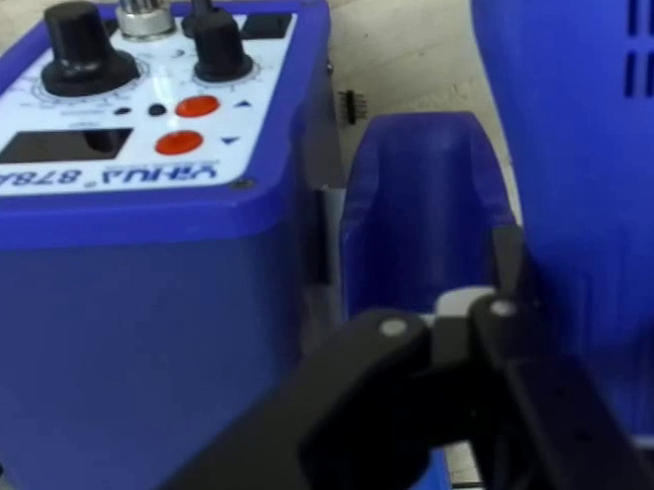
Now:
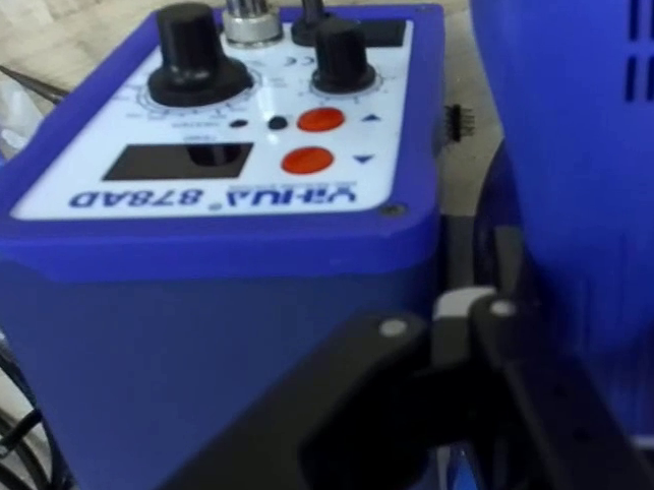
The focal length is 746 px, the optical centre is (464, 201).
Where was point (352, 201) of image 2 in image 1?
[212, 177]
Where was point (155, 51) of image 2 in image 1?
[47, 46]
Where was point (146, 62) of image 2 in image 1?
[42, 56]
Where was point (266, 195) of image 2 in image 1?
[137, 173]
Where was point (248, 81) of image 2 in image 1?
[136, 72]
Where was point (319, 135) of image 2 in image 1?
[194, 120]
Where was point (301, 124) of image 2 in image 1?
[179, 110]
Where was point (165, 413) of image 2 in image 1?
[58, 369]
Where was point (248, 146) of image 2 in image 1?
[128, 131]
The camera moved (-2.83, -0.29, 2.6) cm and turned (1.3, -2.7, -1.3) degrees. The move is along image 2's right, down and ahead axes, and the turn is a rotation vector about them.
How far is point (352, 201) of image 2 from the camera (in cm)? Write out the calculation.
Same point in image 1: (212, 177)
Lens distortion: small
With the camera's turn undone = (212, 177) rotated by (-1.3, 2.7, 1.3) degrees = (251, 189)
Shift in x = 251 - 352 = -101 px
Pixels from centre = 251 - 464 = -213 px
Depth = (focal length * move right - pixels from centre * move ahead) / shift = (746 * (-2.83) - (-213) * 2.6) / (-101) = (-2111.18 - (-553.8)) / (-101) = -1557.38 / (-101) = 15.4 cm
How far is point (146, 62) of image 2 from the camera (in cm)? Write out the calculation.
Same point in image 1: (42, 56)
Lens distortion: small
With the camera's turn undone = (42, 56) rotated by (-1.3, 2.7, 1.3) degrees = (92, 68)
Shift in x = 92 - 146 = -54 px
Pixels from centre = 92 - 464 = -372 px
Depth = (focal length * move right - pixels from centre * move ahead) / shift = (746 * (-2.83) - (-372) * 2.6) / (-54) = (-2111.18 - (-967.2)) / (-54) = -1143.98 / (-54) = 21.2 cm
